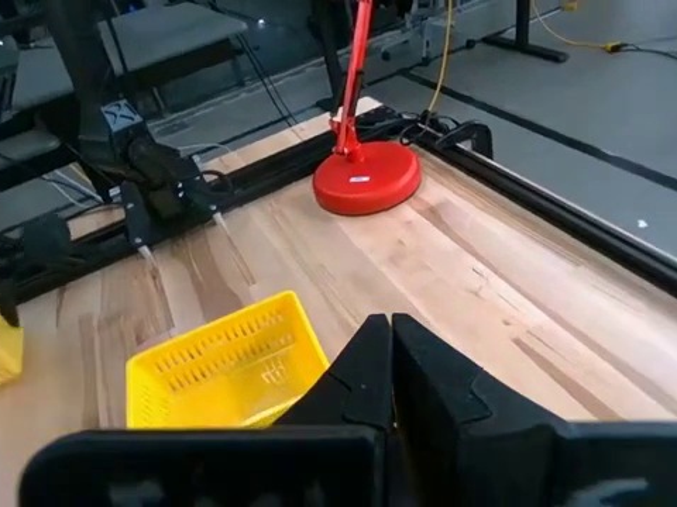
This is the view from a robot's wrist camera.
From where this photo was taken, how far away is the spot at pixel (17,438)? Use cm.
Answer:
43.4 cm
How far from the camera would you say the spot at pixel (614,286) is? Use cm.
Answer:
41.8 cm
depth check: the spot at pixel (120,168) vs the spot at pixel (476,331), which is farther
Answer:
the spot at pixel (120,168)
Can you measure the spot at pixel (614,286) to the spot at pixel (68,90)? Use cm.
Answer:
95.7 cm
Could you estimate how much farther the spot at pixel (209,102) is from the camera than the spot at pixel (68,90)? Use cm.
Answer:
277.1 cm
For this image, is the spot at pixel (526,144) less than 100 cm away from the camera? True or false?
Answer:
false
